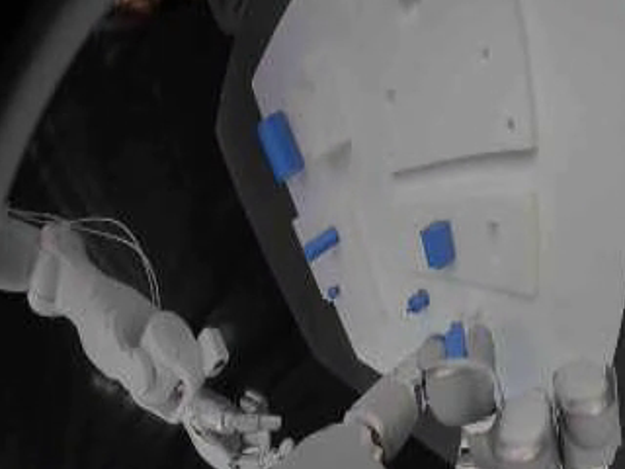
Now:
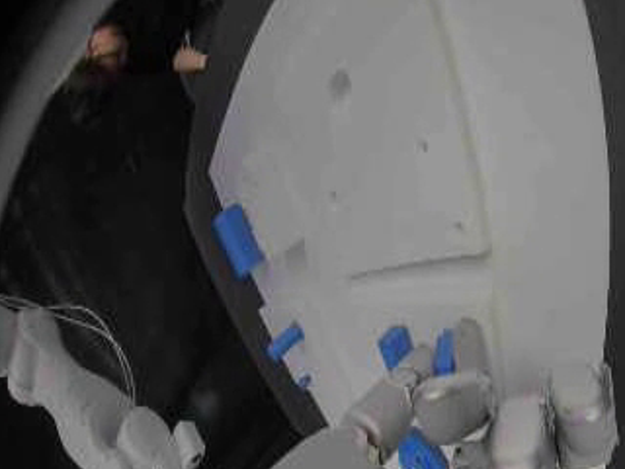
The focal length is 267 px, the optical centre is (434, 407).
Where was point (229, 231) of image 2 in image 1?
[270, 138]
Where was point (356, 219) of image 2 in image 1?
[410, 117]
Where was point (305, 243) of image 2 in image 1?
[351, 144]
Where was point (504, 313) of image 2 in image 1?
[544, 213]
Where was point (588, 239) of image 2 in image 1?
out of view
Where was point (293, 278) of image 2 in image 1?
[334, 182]
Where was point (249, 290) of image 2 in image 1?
[282, 198]
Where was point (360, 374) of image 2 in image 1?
[392, 280]
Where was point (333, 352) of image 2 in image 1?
[366, 257]
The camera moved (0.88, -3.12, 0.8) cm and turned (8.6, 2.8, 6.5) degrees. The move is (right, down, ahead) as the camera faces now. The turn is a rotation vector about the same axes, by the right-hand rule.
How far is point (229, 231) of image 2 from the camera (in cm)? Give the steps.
In image 1: (270, 138)
Lens distortion: too large to triangulate
Depth by eye ≈ 20.2 cm
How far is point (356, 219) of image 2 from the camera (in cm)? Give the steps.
In image 1: (410, 117)
Lens distortion: too large to triangulate
Depth by eye ≈ 13.4 cm
